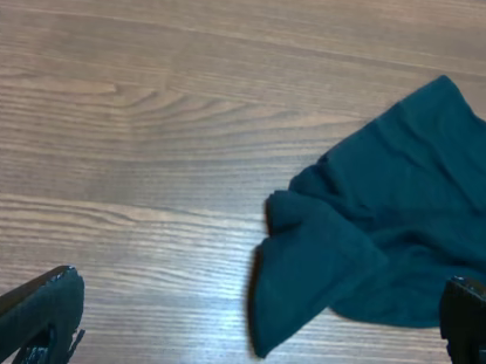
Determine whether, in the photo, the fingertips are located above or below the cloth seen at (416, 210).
The fingertips appear below the cloth seen at (416, 210) in the photo.
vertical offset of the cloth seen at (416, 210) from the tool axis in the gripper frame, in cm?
It's 14.5 centimetres down.
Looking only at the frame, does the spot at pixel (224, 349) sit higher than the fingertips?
No.
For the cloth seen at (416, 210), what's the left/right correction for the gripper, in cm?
That's 15.2 centimetres right.
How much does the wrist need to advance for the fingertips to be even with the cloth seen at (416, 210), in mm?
245 millimetres in the pointing direction.
